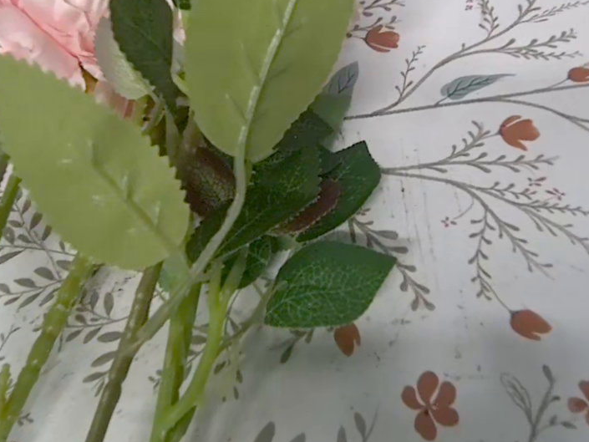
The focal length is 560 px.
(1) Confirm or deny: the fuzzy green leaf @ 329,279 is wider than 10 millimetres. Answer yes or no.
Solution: yes
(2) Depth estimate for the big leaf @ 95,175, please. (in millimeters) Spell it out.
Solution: one hundred twenty-nine millimetres
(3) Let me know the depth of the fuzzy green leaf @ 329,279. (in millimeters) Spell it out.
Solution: one hundred sixty-eight millimetres
